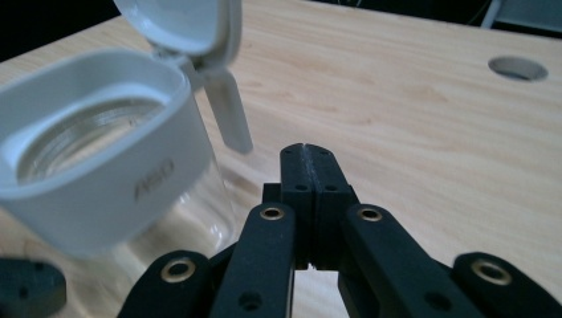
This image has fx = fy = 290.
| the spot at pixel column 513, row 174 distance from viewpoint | 20.1 cm |
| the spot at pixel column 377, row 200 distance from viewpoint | 19.3 cm |
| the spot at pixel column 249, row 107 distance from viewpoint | 27.4 cm |
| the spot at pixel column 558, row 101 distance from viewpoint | 25.1 cm |
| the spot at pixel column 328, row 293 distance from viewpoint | 15.5 cm |
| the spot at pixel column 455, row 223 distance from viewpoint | 17.8 cm |
